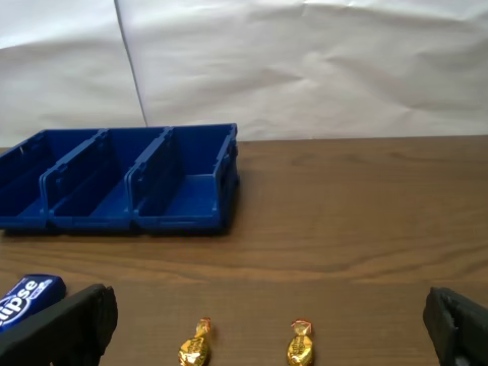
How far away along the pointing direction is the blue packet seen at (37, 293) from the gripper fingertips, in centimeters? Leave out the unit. 13.4
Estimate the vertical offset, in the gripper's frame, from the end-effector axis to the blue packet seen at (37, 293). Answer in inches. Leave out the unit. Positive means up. -5.8
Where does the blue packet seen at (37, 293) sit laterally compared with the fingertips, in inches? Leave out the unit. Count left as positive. 8.3
